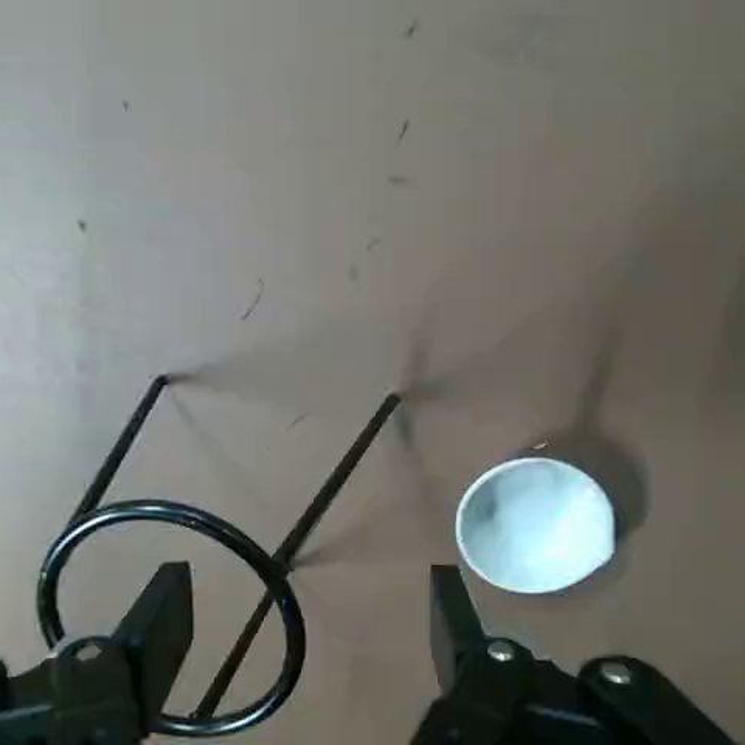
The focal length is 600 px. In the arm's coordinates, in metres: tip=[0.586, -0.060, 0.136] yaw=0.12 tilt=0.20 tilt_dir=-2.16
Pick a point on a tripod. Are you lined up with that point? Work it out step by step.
Tripod: at (182, 598)
Where the gripper would land: (365, 419)
Error right in the image ≈ -0.027 m
Error up in the image ≈ 0.008 m (measured in the arm's xy plane; from this camera angle, the point appears below the landing spot)
Image right, in the arm's axes = (cos(yaw), sin(yaw)) = (cos(0.12), sin(0.12)) = (0.993, 0.120)
Image up, in the arm's axes = (-sin(yaw), cos(yaw)) = (-0.120, 0.993)
Move = error right · image right + error up · image up = -0.027 · (0.993, 0.120) + 0.008 · (-0.120, 0.993) = (-0.028, 0.005) m
Goal = tip + move = (0.586, -0.060) + (-0.028, 0.005) = (0.558, -0.055) m
Distance to move = √((-0.028)² + 0.005²) = 0.028 m
Lined up (within 0.02 m)? 0.028 ≥ 0.02, so no
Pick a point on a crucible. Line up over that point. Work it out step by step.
Crucible: at (537, 523)
Where the gripper would land: (365, 419)
Error right in the image ≈ 0.078 m
Error up in the image ≈ -0.045 m
Image right, in the arm's axes = (cos(yaw), sin(yaw)) = (cos(0.12), sin(0.12)) = (0.993, 0.120)
Image up, in the arm's axes = (-sin(yaw), cos(yaw)) = (-0.120, 0.993)
Move = error right · image right + error up · image up = 0.078 · (0.993, 0.120) + (-0.045) · (-0.120, 0.993) = (0.083, -0.035) m
Goal = tip + move = (0.586, -0.060) + (0.083, -0.035) = (0.669, -0.095) m
Distance to move = √(0.083² + (-0.035)²) = 0.090 m
Lined up before moving (within 0.02 m)? 0.090 ≥ 0.02, so no
